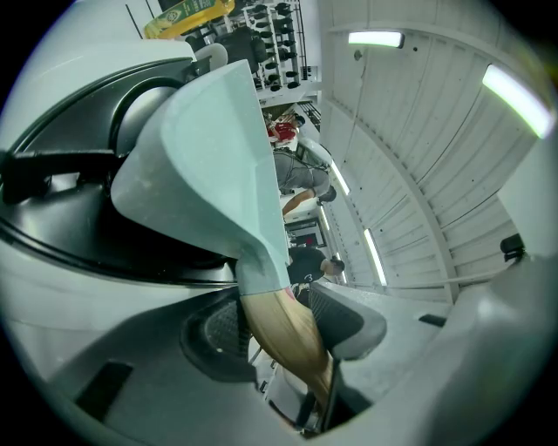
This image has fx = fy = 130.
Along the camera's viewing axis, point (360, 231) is 10.5 feet out.
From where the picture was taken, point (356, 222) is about 10.9 feet away.
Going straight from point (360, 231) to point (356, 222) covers 0.9 feet.
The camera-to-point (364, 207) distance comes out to 9.8 feet.
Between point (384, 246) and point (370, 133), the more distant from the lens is point (384, 246).
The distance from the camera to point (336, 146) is 11.1 feet.
